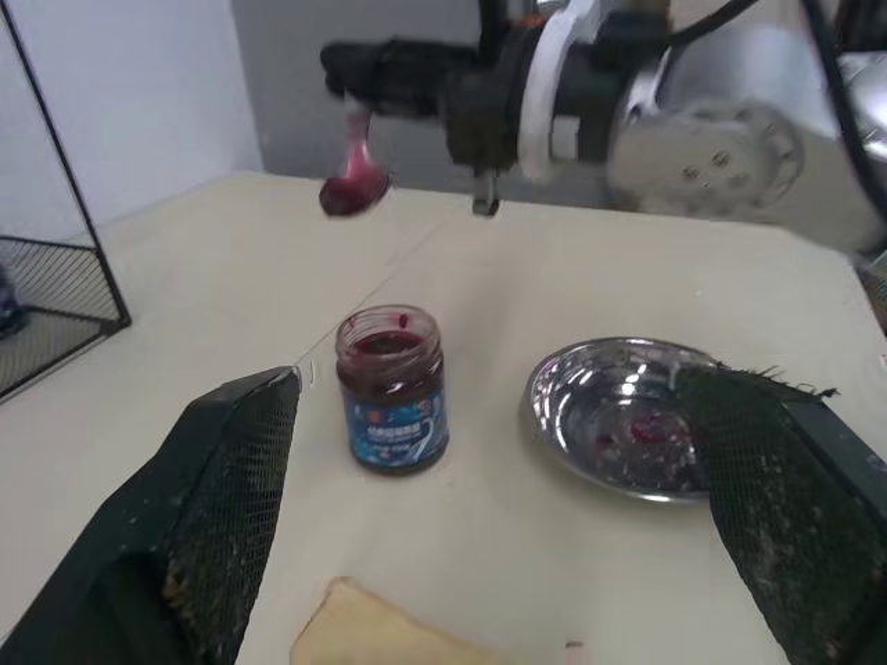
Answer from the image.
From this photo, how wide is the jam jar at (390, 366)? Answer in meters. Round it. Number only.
0.05
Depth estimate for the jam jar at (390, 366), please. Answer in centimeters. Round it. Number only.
25
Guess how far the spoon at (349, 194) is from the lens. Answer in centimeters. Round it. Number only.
22
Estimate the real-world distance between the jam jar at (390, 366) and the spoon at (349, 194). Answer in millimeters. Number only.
79
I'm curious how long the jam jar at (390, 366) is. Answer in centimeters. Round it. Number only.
9
